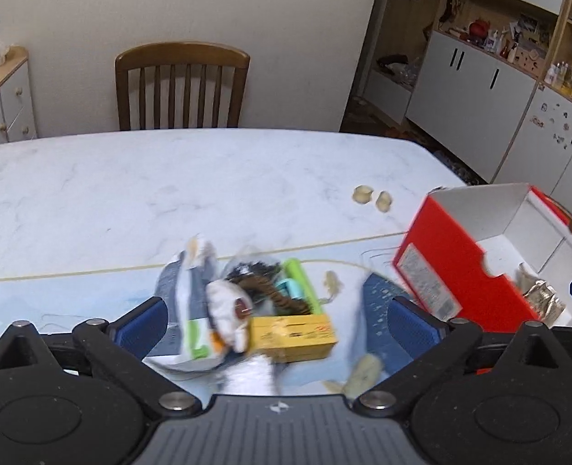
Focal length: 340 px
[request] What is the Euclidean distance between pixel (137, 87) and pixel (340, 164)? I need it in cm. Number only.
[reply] 80.7
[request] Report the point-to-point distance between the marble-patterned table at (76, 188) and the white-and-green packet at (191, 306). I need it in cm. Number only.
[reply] 28.2
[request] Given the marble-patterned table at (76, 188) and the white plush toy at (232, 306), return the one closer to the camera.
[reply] white plush toy
